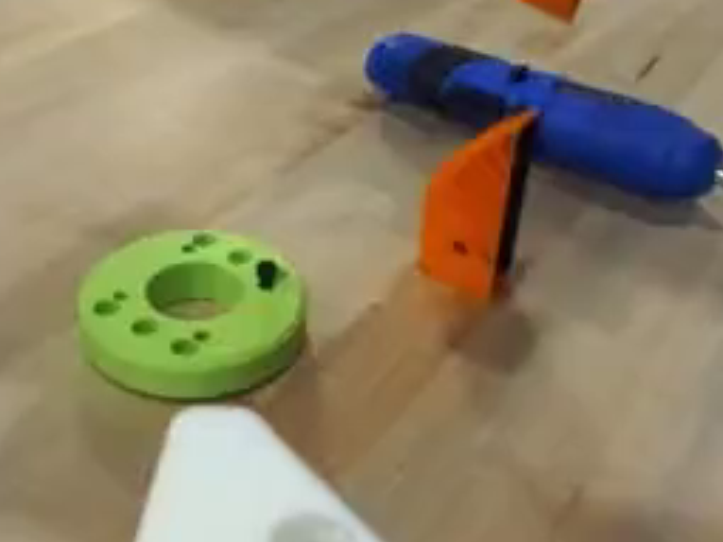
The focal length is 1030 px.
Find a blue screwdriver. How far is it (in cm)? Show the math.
Location: (628, 143)
Endpoints: (544, 160), (570, 82)
Apparent span = sqrt((570 - 544)^2 + (160 - 82)^2) = 82 px
Real span ≈ 4.3 cm
Depth = focal length * real span / apparent span = 1030 * 4.3 / 82 = 54.0 cm
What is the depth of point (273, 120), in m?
0.564
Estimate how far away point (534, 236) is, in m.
0.506
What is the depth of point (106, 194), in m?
0.491
